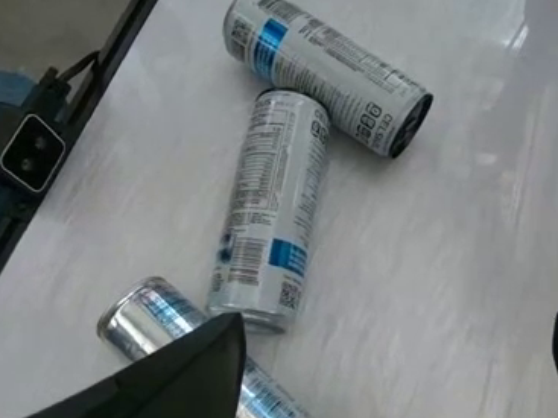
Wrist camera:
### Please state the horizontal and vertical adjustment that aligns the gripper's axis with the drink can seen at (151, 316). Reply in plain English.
Shift 13.0 cm left and 7.9 cm down.

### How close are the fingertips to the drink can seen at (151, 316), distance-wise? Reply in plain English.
Something like 22.6 cm.

